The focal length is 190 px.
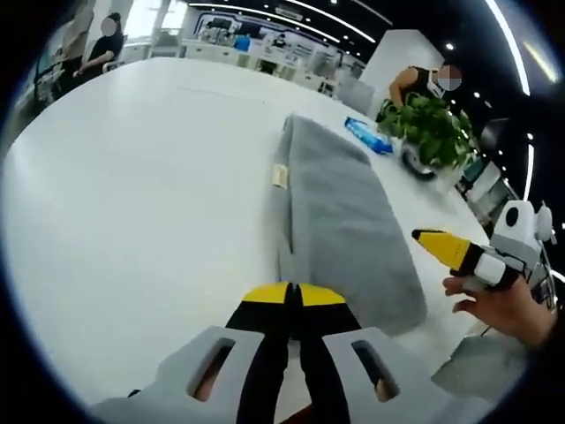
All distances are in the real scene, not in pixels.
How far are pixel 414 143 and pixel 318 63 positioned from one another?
10.317 feet

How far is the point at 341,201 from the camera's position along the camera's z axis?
0.20 metres

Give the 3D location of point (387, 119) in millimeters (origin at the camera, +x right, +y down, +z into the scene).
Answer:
(324, -288, 523)

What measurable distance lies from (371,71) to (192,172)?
409.3cm

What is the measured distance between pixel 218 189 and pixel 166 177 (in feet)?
0.20

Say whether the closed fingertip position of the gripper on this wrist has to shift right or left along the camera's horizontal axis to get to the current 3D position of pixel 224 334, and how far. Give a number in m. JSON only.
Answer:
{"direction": "left", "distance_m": 0.024}

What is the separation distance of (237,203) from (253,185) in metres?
0.04

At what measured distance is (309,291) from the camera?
99mm

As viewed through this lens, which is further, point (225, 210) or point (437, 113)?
point (437, 113)

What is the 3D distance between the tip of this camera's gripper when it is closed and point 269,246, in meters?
0.04

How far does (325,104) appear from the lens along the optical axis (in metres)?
0.71

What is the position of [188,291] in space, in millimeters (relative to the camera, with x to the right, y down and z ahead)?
(-70, 60, 106)

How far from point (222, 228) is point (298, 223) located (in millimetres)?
66

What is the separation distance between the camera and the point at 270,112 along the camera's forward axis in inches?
15.24

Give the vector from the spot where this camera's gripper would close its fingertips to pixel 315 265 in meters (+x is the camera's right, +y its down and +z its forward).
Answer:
(0.022, -0.005, 0.013)

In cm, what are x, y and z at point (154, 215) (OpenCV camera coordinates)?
(-11.7, 0.8, 13.1)

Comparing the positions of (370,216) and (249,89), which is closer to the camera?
(370,216)

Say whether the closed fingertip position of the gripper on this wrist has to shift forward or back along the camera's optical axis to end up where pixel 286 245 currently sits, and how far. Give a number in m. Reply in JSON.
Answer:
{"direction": "forward", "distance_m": 0.030}

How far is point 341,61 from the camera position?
4.22 metres

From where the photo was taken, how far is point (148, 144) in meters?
0.18

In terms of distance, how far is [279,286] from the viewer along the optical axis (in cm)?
10.3

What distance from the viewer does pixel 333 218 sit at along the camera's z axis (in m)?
0.18

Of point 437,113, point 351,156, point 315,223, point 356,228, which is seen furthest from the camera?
point 437,113

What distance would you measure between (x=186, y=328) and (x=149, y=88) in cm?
50.7

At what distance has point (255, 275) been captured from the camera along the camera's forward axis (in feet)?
0.45

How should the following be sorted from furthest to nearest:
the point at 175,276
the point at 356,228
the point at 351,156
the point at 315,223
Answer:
the point at 351,156
the point at 356,228
the point at 315,223
the point at 175,276

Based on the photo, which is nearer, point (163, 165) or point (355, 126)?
point (163, 165)
